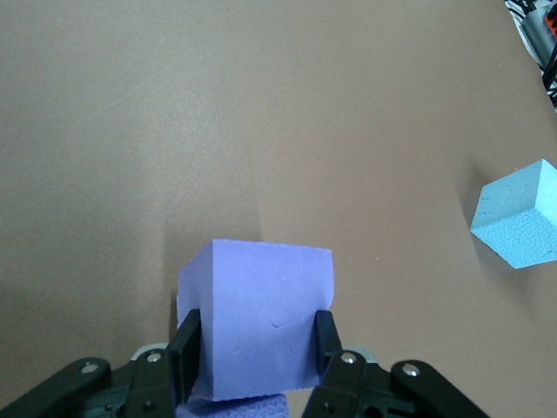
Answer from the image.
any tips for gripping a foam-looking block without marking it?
squeeze gently on two flat opposite sides, since it looks soft enough to dent.
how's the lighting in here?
it's fairly soft and a bit dim, with gentle shadows beside the blocks.
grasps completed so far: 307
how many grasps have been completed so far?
307 grasps
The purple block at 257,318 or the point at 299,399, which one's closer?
purple block at 257,318
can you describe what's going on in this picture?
a black two-fingered gripper is at the bottom with a purple block between its fingers, and there's more purple right below it. a light blue block sits off to the right on a plain brownish-grey surface. some dark parts and wires peek in at the top right corner.
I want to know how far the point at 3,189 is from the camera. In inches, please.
7.1
